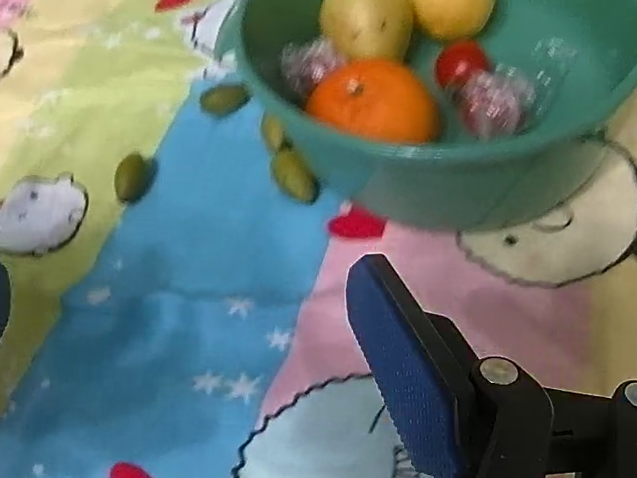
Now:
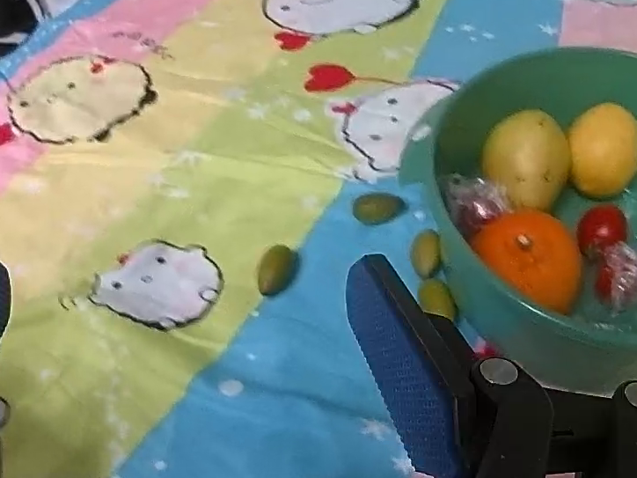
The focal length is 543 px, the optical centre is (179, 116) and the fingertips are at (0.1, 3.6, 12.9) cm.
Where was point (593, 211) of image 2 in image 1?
[448, 52]
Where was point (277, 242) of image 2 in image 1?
[131, 151]
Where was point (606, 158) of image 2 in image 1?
out of view
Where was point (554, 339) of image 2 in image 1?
[414, 173]
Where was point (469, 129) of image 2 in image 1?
[297, 0]
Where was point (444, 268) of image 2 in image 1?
[289, 137]
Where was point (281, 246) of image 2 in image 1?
[135, 153]
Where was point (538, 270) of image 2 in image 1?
[376, 110]
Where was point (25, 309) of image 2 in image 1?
out of view
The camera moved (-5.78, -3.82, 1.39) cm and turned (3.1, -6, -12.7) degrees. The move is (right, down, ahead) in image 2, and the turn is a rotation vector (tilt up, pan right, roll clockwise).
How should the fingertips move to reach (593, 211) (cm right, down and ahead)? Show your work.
Match in image 1: (448, 52)
Lens distortion: too large to triangulate
Estimated depth ~ 23.4 cm
Right of the camera ~ 23.0 cm
Down from the camera ~ 5.3 cm
From the fingertips = (right, down, depth) - fingertips = (23.0, 5.3, 23.4) - (0.1, 3.6, 12.9) = (22.9, 1.7, 10.5) cm
If I closed now, would that point be between the fingertips? no
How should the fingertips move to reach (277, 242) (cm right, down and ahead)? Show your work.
Match in image 1: (131, 151)
Lens distortion: small
With the camera's turn undone = (131, 151) rotated by (-3.1, 6, 12.7) degrees = (178, 175)
Parallax in x = 178 - 277 = -99 px
Pixels from centre = 178 - 179 = -1 px
Depth = (focal length * move right - pixels from centre * move ahead) / parallax = (543 * (-5.78) - (-1) * 1.39) / (-99) = (-3138.54 - (-1.39)) / (-99) = -3137.15 / (-99) = 31.7 cm
Right of the camera ~ 5.9 cm
Down from the camera ~ 7.6 cm
From the fingertips = (right, down, depth) - fingertips = (5.9, 7.6, 31.7) - (0.1, 3.6, 12.9) = (5.8, 4.0, 18.8) cm
If I closed now, would that point be between the fingertips? no
